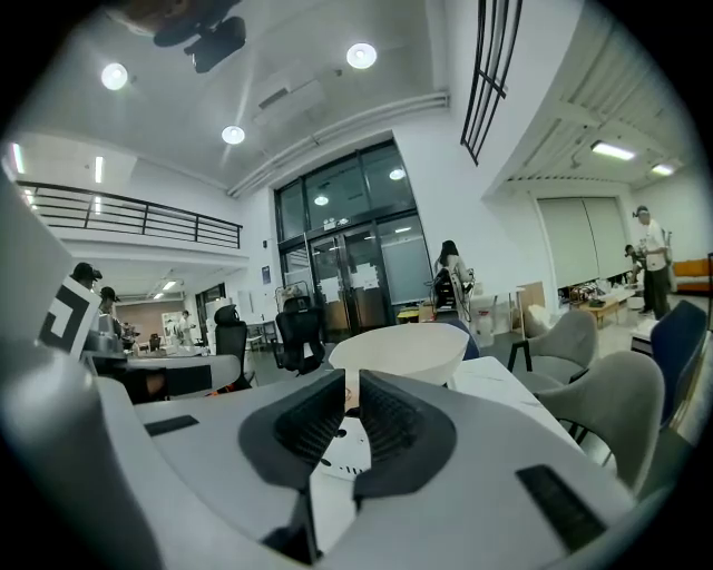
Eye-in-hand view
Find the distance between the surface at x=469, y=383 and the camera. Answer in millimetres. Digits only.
394
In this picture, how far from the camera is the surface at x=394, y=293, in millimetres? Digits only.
3114
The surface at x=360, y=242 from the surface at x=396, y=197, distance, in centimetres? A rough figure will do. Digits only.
116
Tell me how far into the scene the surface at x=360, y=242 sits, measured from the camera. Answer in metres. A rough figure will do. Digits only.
3.32
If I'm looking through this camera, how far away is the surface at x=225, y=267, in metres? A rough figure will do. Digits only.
3.73
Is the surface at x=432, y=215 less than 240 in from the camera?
Yep
